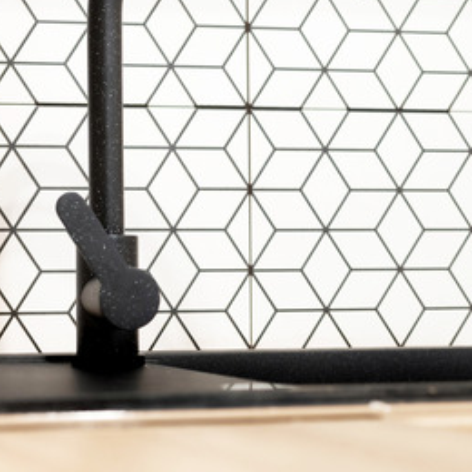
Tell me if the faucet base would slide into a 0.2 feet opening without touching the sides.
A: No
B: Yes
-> B
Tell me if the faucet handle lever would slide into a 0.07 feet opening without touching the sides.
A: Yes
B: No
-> B
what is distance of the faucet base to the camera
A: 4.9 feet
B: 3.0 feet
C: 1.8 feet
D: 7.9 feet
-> A
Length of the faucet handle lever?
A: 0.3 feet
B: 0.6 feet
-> A
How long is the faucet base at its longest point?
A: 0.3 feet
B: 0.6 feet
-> A
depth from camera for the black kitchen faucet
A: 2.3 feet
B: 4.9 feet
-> B
